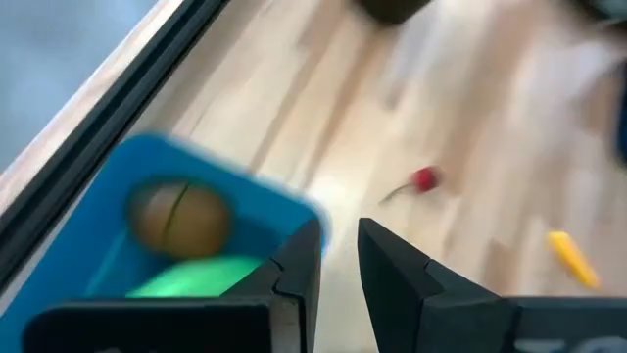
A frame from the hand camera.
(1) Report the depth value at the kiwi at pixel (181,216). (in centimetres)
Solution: 18.6
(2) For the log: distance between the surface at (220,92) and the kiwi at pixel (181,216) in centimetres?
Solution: 12.0
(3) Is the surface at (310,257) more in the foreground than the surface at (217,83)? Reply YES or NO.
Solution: YES
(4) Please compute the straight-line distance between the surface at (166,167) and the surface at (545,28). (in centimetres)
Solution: 48.7
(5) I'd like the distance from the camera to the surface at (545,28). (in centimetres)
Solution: 41.1
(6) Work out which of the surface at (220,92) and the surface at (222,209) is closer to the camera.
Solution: surface at (222,209)
